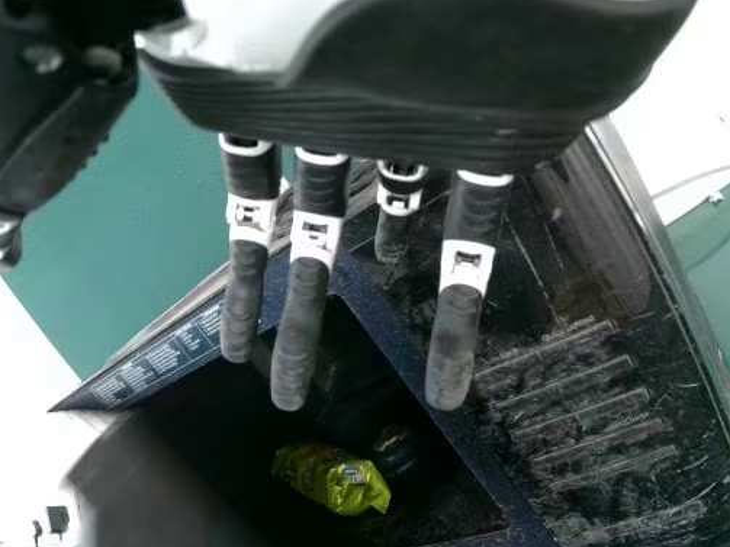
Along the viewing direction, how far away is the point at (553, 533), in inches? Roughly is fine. Approximately 10in
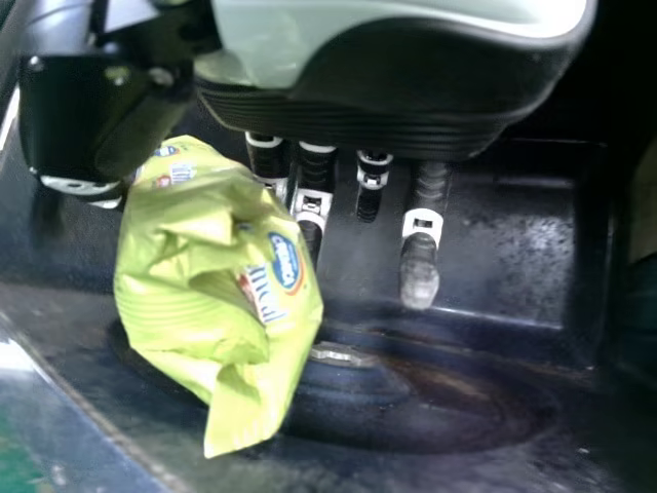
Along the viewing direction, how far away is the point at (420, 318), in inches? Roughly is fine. Approximately 14in
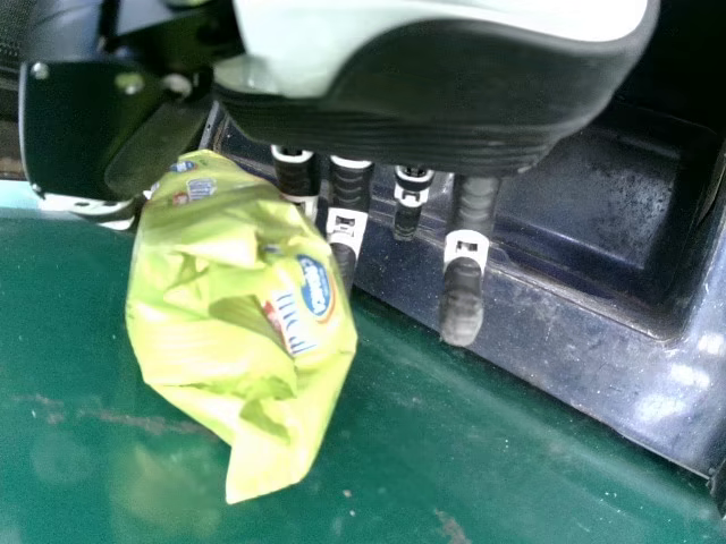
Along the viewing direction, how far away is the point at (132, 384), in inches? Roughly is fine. Approximately 3in
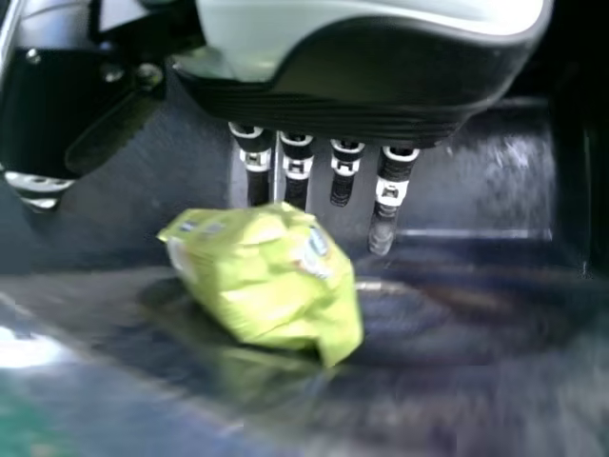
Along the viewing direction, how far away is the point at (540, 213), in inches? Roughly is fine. Approximately 11in
